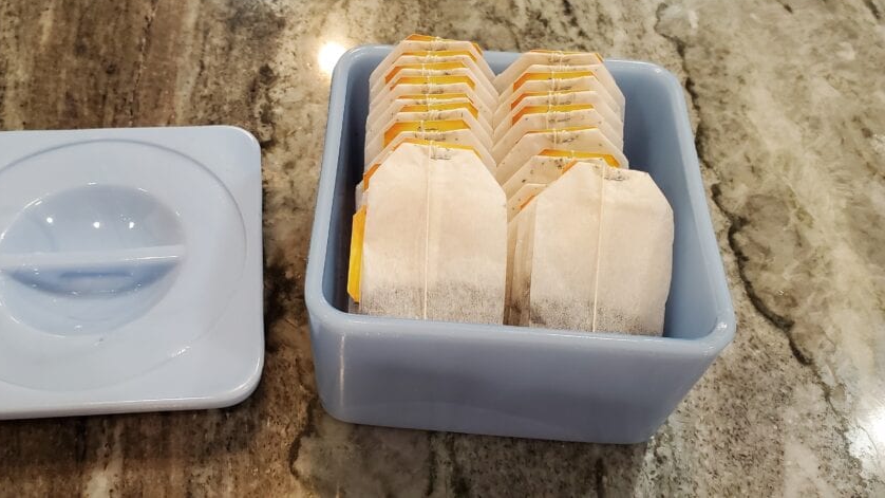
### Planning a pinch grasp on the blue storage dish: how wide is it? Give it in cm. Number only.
13.4

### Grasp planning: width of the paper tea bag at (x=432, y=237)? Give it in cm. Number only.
4.8

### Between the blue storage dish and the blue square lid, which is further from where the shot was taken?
blue square lid

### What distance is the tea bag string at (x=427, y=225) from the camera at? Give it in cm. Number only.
35.3

